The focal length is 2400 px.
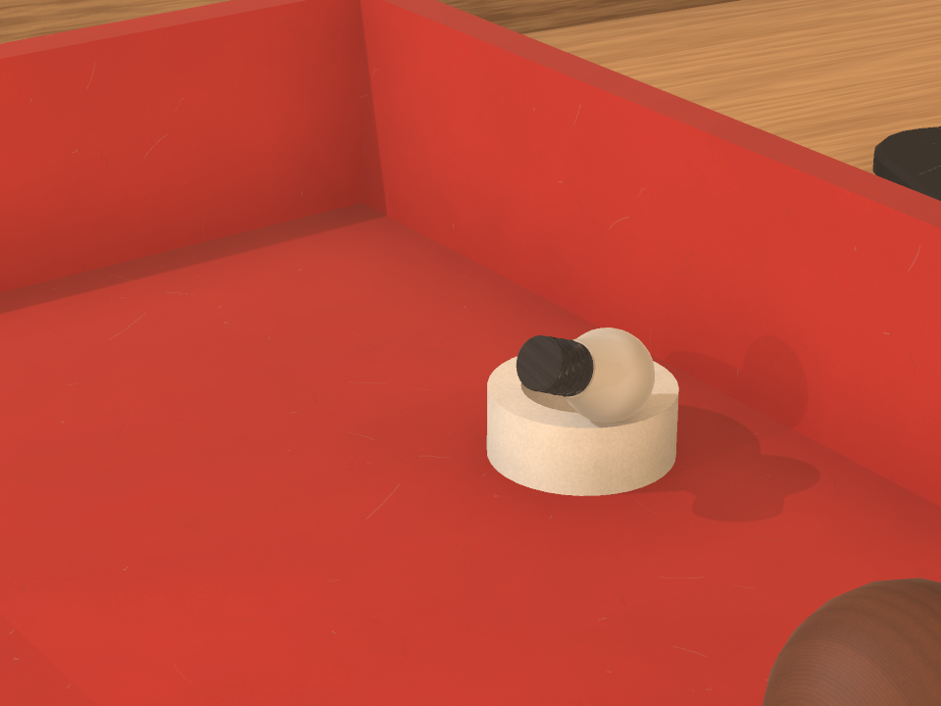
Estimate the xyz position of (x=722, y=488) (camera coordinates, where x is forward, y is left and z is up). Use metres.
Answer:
(0.607, -0.064, -0.034)

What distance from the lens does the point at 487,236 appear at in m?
0.735

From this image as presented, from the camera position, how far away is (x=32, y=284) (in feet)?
2.382

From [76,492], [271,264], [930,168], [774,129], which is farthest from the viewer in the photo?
[774,129]

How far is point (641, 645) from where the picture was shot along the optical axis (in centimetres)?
53.8

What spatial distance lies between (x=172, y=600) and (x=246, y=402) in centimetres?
10.6

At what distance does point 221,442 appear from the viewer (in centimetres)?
63.0

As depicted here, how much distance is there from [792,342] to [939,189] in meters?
0.176

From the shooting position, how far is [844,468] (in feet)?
2.027

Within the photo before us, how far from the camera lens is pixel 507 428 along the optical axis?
0.606m

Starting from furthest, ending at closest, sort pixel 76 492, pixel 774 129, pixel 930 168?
pixel 774 129, pixel 930 168, pixel 76 492

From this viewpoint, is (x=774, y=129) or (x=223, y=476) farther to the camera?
(x=774, y=129)

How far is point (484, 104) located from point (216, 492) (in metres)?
0.173

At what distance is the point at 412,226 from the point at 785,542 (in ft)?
0.745

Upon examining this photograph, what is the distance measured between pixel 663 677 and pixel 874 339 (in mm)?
123

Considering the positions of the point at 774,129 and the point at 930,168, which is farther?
the point at 774,129

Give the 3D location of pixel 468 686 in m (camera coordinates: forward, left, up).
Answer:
(0.522, 0.001, -0.073)

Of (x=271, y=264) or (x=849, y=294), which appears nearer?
(x=849, y=294)

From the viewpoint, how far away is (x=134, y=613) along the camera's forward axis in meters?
0.550

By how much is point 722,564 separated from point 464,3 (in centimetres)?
43.2

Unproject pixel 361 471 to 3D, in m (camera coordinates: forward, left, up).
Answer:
(0.615, 0.028, -0.030)

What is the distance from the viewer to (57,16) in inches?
34.46

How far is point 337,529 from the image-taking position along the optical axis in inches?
23.11
